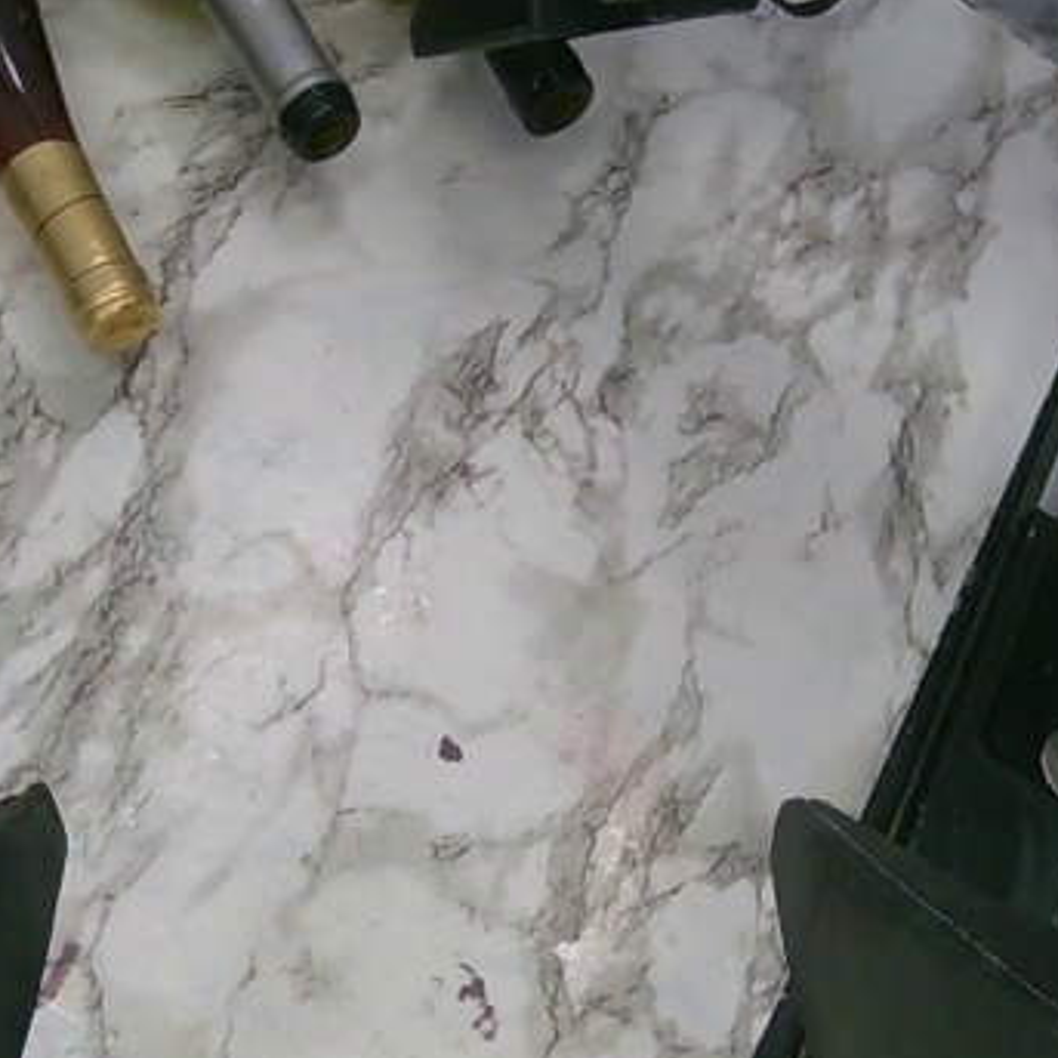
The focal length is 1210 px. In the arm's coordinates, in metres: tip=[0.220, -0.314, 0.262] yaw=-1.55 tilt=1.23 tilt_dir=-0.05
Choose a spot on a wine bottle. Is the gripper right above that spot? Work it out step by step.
Wine bottle: at (285, 50)
Going straight down, the gripper lands at: (285, 997)
Error right in the picture ~ -0.021 m
Error up in the picture ~ 0.307 m
Picture right, in the arm's axes = (cos(yaw), sin(yaw)) = (cos(-1.55), sin(-1.55)) = (0.021, -1.000)
Picture up, in the arm's axes = (-sin(yaw), cos(yaw)) = (1.000, 0.021)
Move = error right * picture right + error up * picture up = -0.021 * (0.021, -1.000) + 0.307 * (1.000, 0.021) = (0.307, 0.027) m
New position = tip + move = (0.220, -0.314) + (0.307, 0.027) = (0.527, -0.287) m
Distance to move = sqrt(0.307**2 + 0.027**2) = 0.308 m
Lined up (within 0.02 m)? 0.308 >= 0.02, so no
